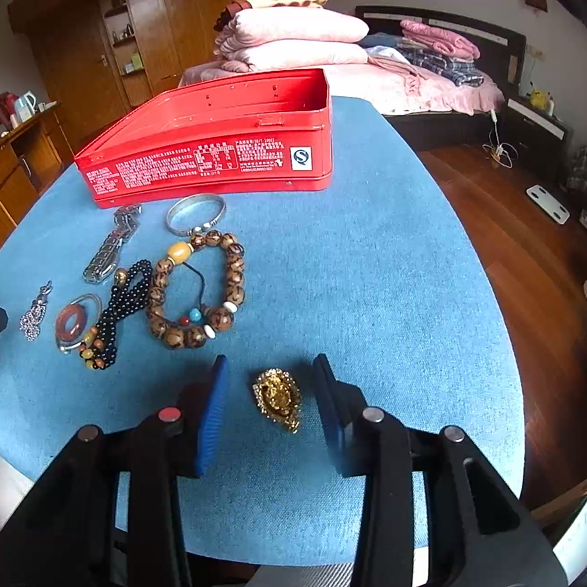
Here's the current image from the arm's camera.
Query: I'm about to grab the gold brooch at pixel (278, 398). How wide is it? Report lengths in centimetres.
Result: 2.4
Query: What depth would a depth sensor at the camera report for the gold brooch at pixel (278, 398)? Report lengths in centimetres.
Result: 11.8
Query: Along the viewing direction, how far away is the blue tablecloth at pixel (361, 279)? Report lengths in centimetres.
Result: 15.5
